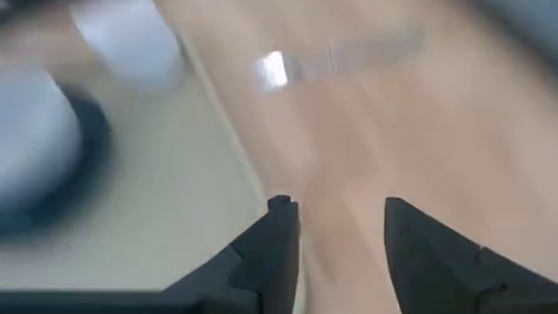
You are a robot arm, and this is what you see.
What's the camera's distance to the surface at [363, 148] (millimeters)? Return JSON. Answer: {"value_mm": 372}
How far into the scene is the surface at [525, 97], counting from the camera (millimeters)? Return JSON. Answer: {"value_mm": 355}
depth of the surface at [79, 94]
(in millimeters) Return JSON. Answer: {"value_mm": 466}
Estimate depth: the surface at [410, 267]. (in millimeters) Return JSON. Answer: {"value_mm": 83}
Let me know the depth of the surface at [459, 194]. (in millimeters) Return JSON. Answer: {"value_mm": 326}
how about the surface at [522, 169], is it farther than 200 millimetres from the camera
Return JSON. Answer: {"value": true}
